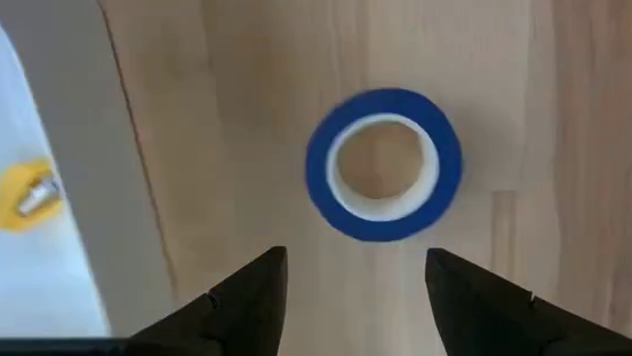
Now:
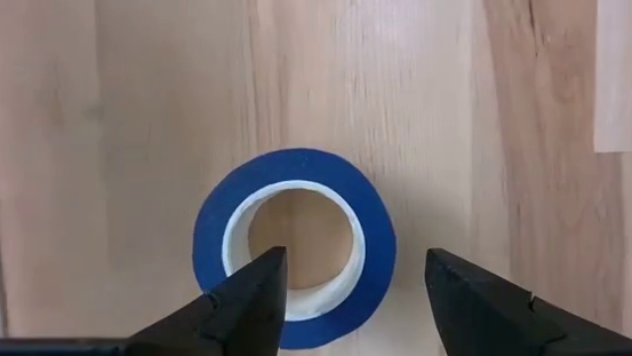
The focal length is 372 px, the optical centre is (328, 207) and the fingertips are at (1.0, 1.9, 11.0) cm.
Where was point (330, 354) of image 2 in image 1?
[406, 244]
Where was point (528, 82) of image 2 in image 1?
[585, 4]
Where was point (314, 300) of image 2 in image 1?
[396, 206]
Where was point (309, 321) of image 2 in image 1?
[392, 221]
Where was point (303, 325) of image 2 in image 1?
[388, 225]
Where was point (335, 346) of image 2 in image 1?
[409, 238]
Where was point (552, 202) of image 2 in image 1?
[596, 118]
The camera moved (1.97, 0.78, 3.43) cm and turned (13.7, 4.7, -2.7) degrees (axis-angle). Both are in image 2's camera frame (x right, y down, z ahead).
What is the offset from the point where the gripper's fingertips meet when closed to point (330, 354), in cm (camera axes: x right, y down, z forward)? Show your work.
In image 1: (406, 244)
Lens distortion: small
Without the rotation = (406, 244) rotated by (-13.7, -4.7, 2.7) degrees = (374, 340)
Parallax in x = 374 - 330 = 44 px
Pixels from centre = 374 - 328 = 46 px
Depth = (focal length * move right - pixels from centre * move ahead) / parallax = (372 * 1.97 - 46 * 3.43) / 44 = (732.84 - 157.78) / 44 = 575.06 / 44 = 13.1 cm
Right of the camera = (x - centre x) * depth / focal length = (330 - 328) * 13.1 / 372 = 0.1 cm
Down from the camera = (y - centre y) * depth / focal length = (354 - 207) * 13.1 / 372 = 5.2 cm
Offset = (right, down, depth) - fingertips = (0.1, 5.2, 13.1) - (1.0, 1.9, 11.0) = (-0.9, 3.3, 2.1) cm
Would closing now pinch that exact spot? no
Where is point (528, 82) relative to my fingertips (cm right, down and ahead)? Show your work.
In image 1: (585, 4)
Lens distortion: small
Without the rotation = (585, 4) rotated by (-13.7, -4.7, 2.7) degrees = (529, 124)
Parallax in y = 124 - 82 = 42 px
Pixels from centre = 124 - 207 = -83 px
Depth = (focal length * move down - pixels from centre * move ahead) / parallax = (372 * 0.78 - (-83) * 3.43) / 42 = (290.16 - (-284.69)) / 42 = 574.85 / 42 = 13.7 cm
Right of the camera = (x - centre x) * depth / focal length = (528 - 328) * 13.7 / 372 = 7.4 cm
Down from the camera = (y - centre y) * depth / focal length = (82 - 207) * 13.7 / 372 = -4.6 cm
Offset = (right, down, depth) - fingertips = (7.4, -4.6, 13.7) - (1.0, 1.9, 11.0) = (6.4, -6.5, 2.7) cm
Would closing now pinch that exact spot? no
